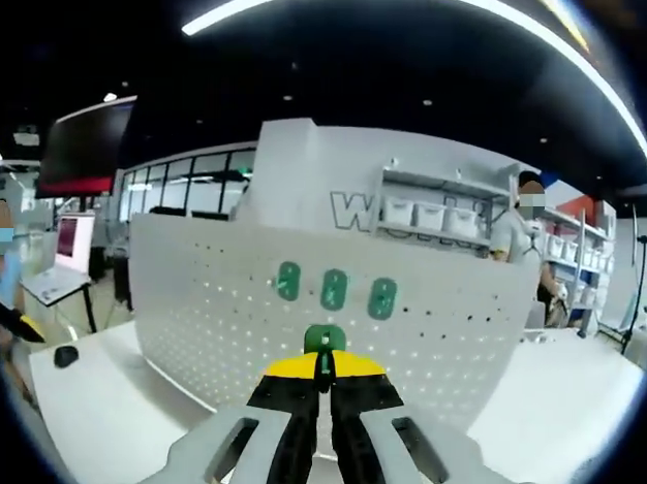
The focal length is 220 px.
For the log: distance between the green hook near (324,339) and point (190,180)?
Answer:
Around 4.949 m.
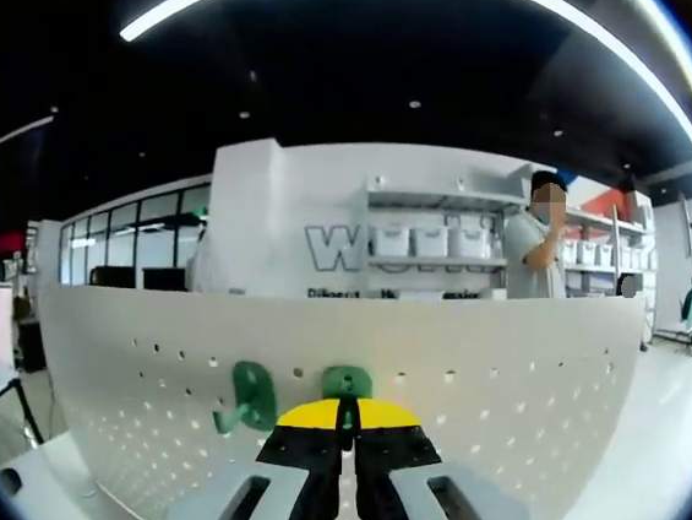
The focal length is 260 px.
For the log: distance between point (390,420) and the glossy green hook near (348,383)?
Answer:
Around 0.037 m.
